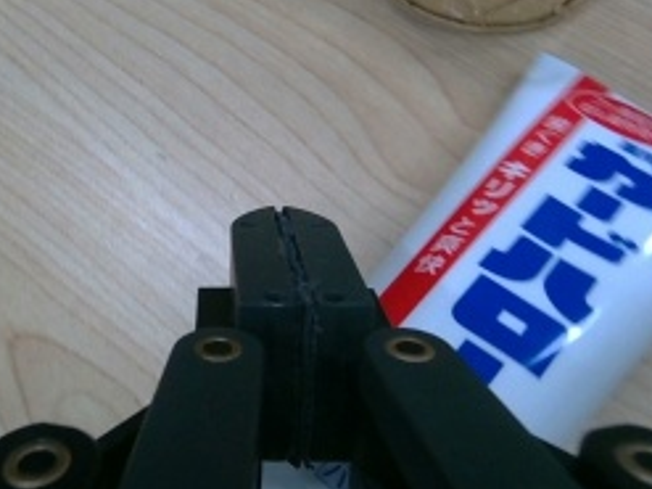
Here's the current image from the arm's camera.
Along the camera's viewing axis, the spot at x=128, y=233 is 5.6 inches out.
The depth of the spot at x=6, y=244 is 5.4 inches.
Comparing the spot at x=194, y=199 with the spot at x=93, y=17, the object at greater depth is the spot at x=93, y=17.
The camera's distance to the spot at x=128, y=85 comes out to 6.3 inches.
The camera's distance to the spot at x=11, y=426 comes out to 4.7 inches.
